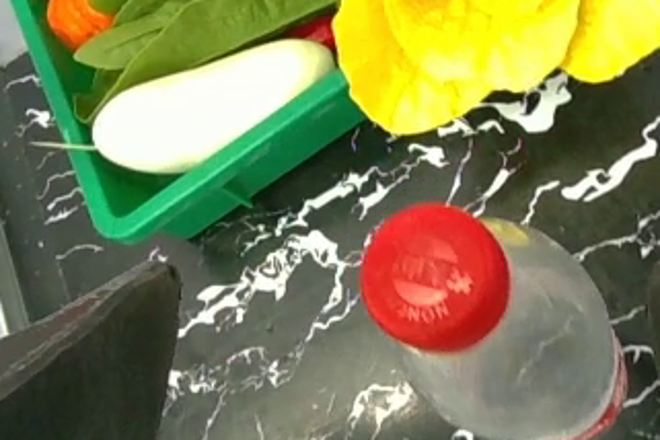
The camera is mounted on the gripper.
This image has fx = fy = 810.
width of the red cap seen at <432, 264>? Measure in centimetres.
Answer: 3.1 centimetres
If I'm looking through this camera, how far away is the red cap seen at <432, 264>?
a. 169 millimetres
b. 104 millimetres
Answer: a
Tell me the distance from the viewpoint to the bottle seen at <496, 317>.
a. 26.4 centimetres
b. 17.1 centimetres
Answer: b
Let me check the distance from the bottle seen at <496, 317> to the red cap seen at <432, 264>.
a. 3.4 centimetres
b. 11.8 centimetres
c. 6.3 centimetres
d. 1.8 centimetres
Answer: d
